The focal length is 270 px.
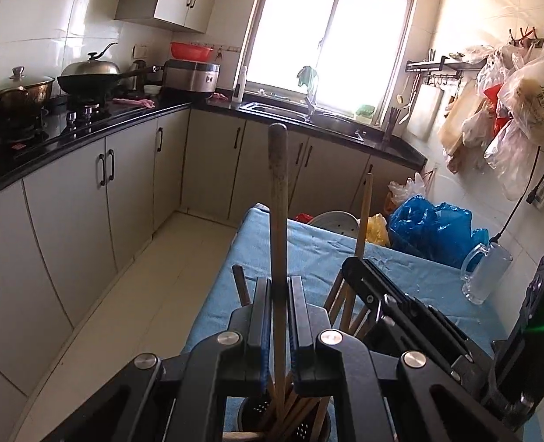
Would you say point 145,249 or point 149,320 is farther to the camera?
point 145,249

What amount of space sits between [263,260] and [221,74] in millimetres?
1812

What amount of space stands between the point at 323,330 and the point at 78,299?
3.783ft

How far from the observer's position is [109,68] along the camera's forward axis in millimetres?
845

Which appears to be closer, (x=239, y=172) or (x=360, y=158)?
(x=360, y=158)

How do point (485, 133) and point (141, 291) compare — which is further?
point (141, 291)

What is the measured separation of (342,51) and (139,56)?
4.824ft

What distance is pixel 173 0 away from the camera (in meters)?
1.09

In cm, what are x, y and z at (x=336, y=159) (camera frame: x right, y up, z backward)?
(36.6, 35.2, -148.1)

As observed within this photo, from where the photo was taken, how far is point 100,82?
827 millimetres

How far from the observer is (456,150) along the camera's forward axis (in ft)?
3.08

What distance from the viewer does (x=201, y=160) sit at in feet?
5.32

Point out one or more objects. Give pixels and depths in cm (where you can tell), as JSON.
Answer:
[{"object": "black counter", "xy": [63, 148], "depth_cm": 61.3}, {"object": "brown wooden chopstick", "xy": [278, 203]}, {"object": "glass mug", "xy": [485, 277]}]

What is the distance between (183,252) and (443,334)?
147.7 centimetres

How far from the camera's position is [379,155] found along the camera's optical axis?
4.676 feet

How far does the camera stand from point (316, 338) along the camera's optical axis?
8.0 centimetres

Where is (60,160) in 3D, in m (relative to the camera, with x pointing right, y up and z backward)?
(-0.643, 0.178, -0.612)

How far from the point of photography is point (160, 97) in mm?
1360
